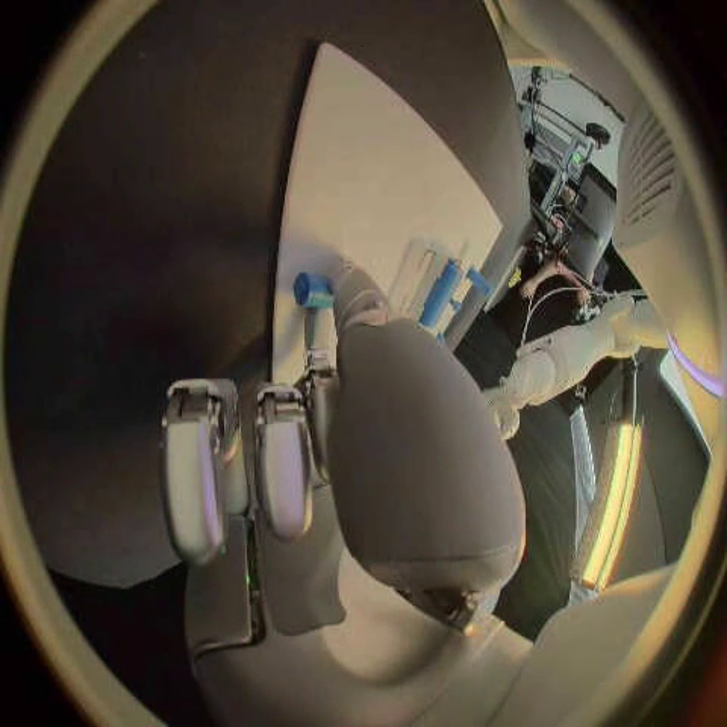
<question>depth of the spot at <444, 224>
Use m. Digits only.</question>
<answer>0.167</answer>
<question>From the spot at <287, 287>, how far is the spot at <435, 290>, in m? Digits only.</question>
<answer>0.146</answer>
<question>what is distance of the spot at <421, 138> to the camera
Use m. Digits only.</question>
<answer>0.095</answer>
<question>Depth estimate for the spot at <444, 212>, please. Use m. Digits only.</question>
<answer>0.156</answer>
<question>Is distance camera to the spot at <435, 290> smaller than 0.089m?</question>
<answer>nope</answer>
